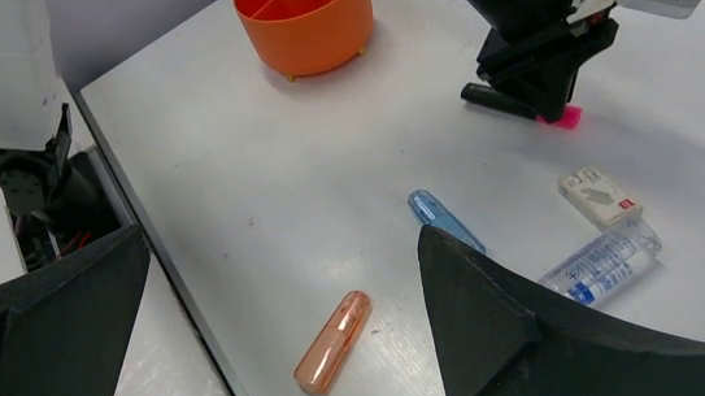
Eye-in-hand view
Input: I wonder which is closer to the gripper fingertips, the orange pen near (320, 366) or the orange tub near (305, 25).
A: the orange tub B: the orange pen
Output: B
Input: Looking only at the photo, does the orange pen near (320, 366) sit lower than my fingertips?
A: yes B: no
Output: A
